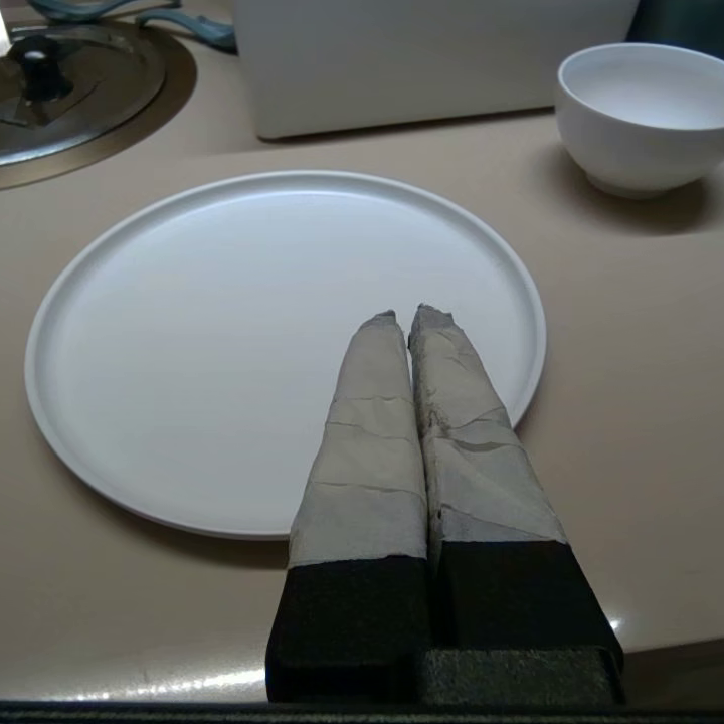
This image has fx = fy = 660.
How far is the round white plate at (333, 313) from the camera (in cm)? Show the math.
Actual size ≈ 24.2 cm
Edges: (56, 451), (496, 233)
Size in pixels = sqrt((496 - 56)^2 + (451 - 233)^2) = 491 px
Distance from the camera = focal length * actual size / size in pixels = 660 * 24.2 / 491 = 32.5 cm
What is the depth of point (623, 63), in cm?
41.9
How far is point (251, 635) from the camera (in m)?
0.229
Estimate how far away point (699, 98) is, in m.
0.408
